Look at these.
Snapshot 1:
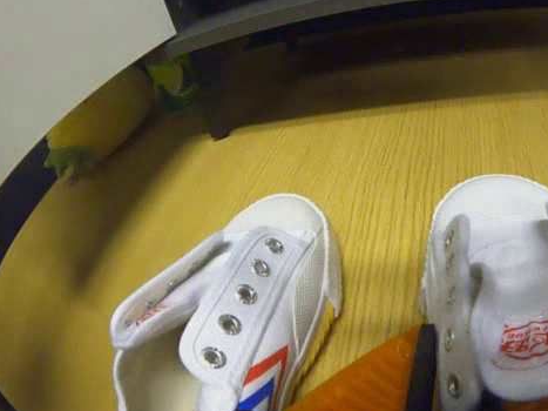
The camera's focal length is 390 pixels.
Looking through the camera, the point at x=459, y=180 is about twenty-three centimetres away.
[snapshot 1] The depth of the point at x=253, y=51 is sixty-six centimetres.
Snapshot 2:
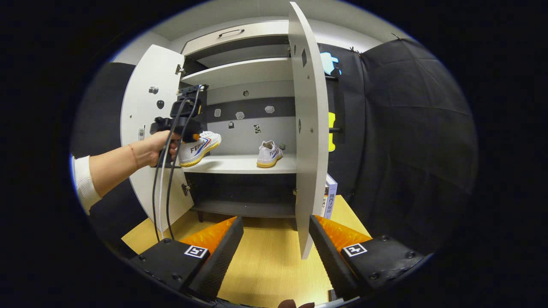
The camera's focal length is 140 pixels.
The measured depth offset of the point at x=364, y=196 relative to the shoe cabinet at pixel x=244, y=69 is forty-four centimetres.
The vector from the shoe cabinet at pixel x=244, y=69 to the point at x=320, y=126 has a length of fifty centimetres.
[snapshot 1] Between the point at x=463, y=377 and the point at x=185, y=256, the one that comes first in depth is the point at x=463, y=377.
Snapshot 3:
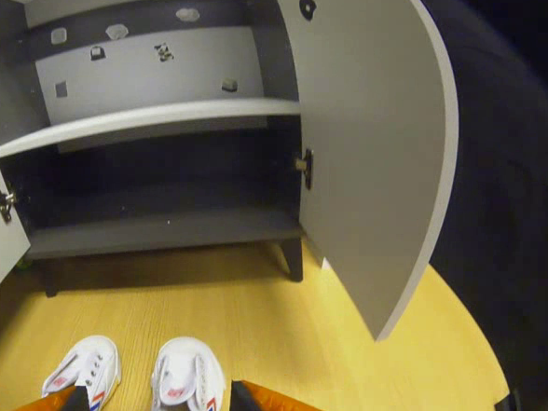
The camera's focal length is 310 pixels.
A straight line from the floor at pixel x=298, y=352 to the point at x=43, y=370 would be thirty-nine centimetres long.
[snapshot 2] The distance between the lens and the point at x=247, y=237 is forty-nine centimetres.
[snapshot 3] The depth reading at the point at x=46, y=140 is thirty-two centimetres.
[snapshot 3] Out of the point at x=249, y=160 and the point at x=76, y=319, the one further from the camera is the point at x=249, y=160.
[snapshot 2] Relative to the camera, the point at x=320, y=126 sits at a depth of sixteen centimetres.
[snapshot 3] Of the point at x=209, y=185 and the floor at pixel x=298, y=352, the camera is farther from the point at x=209, y=185.
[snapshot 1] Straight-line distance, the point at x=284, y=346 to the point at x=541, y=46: forty-three centimetres.
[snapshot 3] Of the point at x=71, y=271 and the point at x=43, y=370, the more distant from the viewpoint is the point at x=71, y=271.
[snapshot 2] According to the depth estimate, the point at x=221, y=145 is seventy-three centimetres from the camera.
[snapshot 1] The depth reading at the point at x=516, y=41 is thirty-three centimetres.
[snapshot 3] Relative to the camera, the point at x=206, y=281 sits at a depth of fifty-two centimetres.
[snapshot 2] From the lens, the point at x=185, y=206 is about forty-seven centimetres away.
